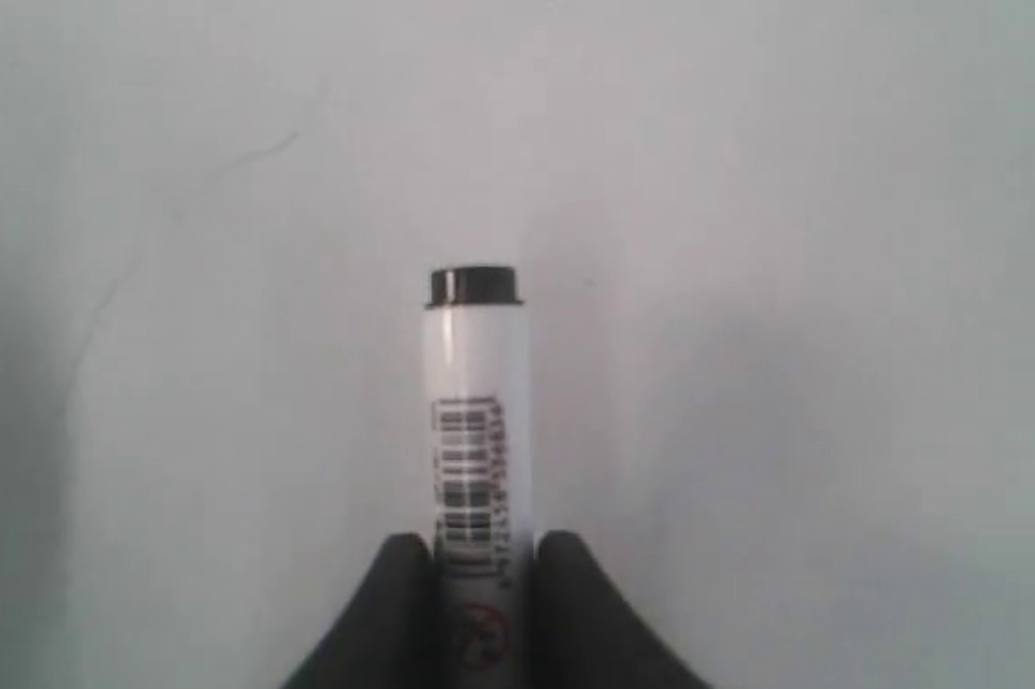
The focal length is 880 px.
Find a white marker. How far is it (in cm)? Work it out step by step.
Location: (475, 344)
Edge pixels: (440, 563), (531, 561)
Span in pixels = sqrt((531 - 440)^2 + (563 - 561)^2) = 91 px
Actual span: about 1.2 cm
Distance = focal length * actual span / span in pixels = 880 * 1.2 / 91 = 11.6 cm
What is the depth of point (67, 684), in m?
0.143
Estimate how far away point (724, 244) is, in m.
0.135
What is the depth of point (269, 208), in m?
0.134
